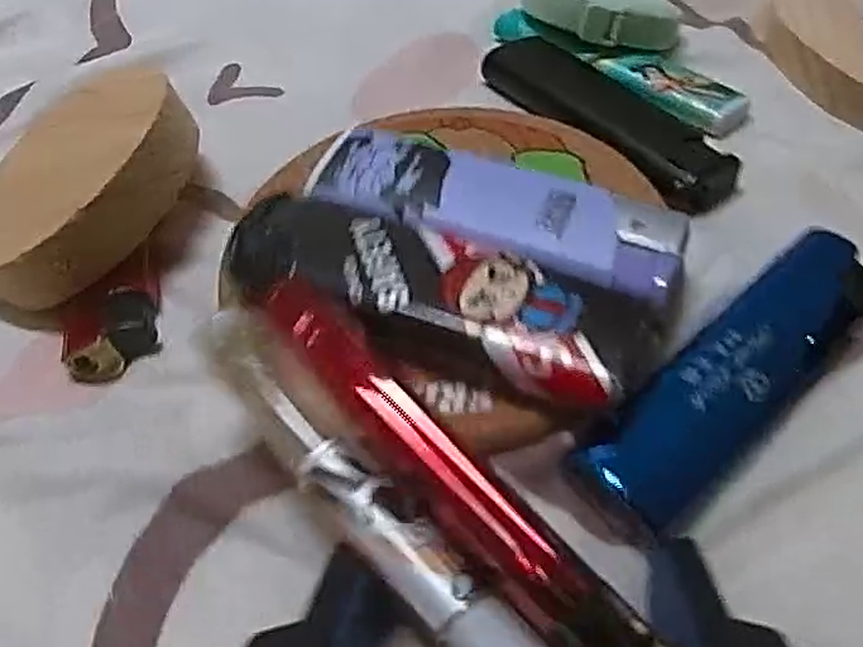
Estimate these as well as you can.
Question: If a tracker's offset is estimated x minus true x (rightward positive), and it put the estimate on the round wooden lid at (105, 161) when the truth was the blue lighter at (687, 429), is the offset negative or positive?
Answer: Negative.

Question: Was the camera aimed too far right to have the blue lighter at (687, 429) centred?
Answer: No.

